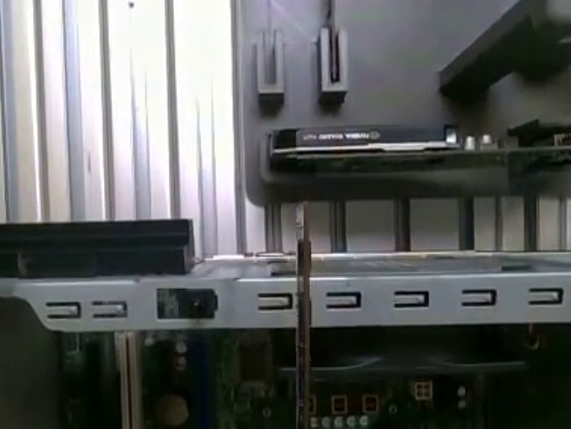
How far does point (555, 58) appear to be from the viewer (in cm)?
35.0

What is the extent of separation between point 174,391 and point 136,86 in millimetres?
183

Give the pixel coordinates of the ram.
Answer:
(301, 340)

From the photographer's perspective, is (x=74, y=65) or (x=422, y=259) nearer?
(x=422, y=259)

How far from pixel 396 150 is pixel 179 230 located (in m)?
0.117

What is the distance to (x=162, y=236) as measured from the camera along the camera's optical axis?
0.739 feet

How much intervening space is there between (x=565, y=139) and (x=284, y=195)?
0.502ft

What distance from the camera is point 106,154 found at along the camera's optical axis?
0.358 m

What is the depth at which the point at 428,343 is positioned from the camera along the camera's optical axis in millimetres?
209

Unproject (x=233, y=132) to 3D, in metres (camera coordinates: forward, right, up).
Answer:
(0.363, -0.032, 0.049)

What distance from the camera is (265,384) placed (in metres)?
0.346

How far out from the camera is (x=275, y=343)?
13.70 inches

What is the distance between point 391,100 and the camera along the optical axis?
1.188ft

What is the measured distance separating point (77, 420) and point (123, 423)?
0.033 meters

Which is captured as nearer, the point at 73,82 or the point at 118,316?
the point at 118,316

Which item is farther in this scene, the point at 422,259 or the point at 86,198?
the point at 86,198

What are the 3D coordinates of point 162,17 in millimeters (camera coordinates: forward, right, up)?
(364, -74, 117)

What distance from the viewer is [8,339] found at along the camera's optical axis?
281 mm
